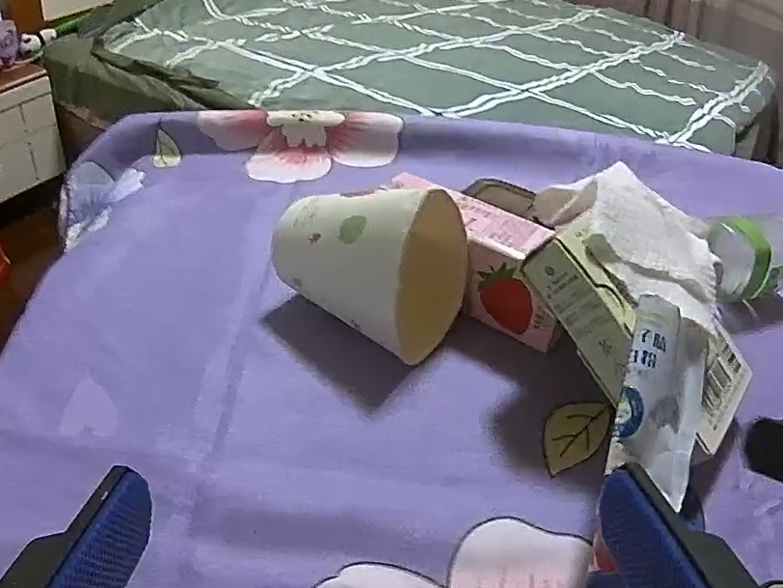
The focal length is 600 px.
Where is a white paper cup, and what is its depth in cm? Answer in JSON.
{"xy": [386, 258], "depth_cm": 25.8}
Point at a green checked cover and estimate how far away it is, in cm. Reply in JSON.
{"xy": [370, 35], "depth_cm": 146.5}
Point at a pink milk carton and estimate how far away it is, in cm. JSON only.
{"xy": [504, 240], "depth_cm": 28.9}
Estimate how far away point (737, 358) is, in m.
0.251
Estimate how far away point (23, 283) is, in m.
1.504
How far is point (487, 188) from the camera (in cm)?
38.5
